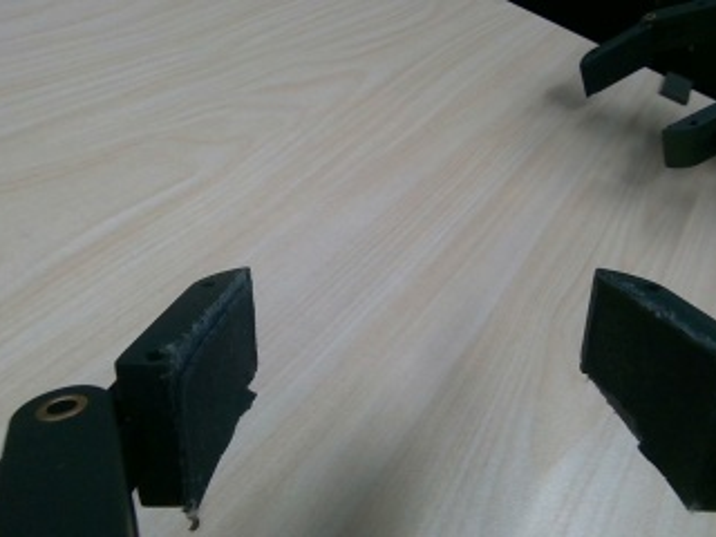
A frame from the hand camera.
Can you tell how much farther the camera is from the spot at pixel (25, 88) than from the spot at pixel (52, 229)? 0.044 meters.
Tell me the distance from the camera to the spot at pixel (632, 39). 0.260 meters.
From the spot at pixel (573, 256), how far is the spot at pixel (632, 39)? 0.145 meters.
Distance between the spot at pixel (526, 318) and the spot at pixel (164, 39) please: 0.227 meters.
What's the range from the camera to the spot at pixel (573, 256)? 0.207 meters.
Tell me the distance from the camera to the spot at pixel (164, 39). 0.255 meters.
